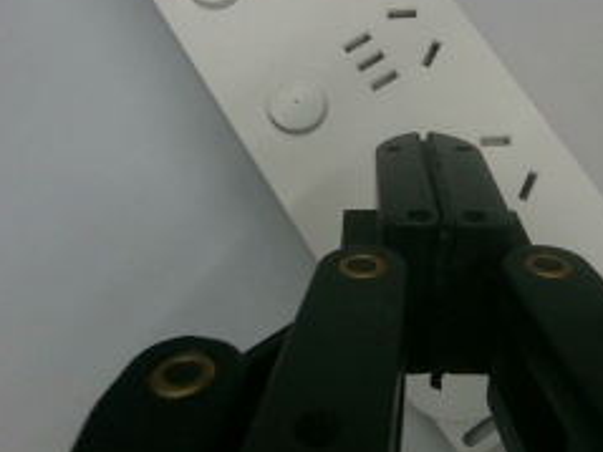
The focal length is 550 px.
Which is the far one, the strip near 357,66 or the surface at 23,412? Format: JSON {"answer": "surface at 23,412"}
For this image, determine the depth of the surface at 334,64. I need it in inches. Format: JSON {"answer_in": 5.6}
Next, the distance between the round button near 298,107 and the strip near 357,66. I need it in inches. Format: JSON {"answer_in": 0.7}
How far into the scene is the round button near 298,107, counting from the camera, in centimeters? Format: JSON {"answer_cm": 13.9}
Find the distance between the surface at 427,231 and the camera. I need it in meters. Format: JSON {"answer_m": 0.083}
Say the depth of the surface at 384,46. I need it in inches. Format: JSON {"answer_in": 5.5}
